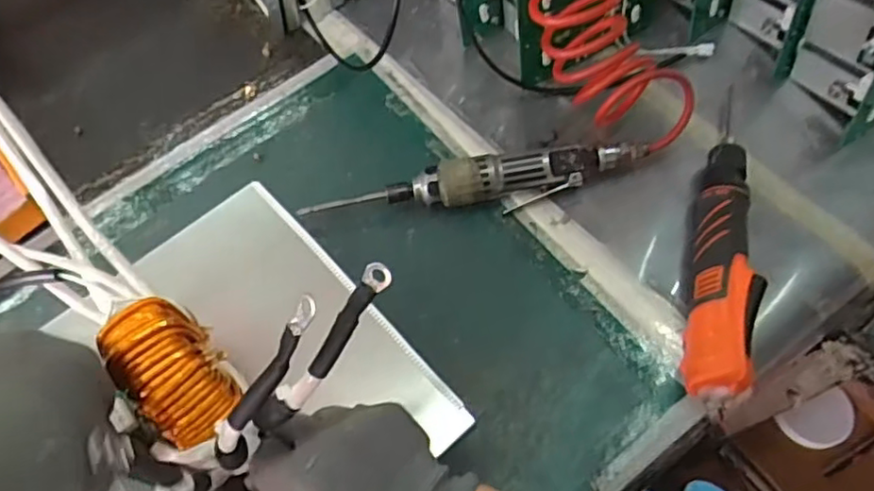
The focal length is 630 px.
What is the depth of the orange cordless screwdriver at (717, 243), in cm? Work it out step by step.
Edge pixels: (730, 89), (723, 400)
Actual size across the view ≈ 26.0 cm
Size in pixels = √((730 − 723)² + (400 − 89)²) = 311 px
Distance = focal length × actual size ÷ size in pixels = 630 × 26.0 ÷ 311 = 52.7 cm
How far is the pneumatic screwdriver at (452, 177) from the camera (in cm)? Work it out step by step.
Edge pixels: (297, 210), (633, 161)
Actual size across the view ≈ 31.2 cm
Size in pixels = √((633 − 297)² + (210 − 161)²) = 340 px
Distance = focal length × actual size ÷ size in pixels = 630 × 31.2 ÷ 340 = 57.8 cm
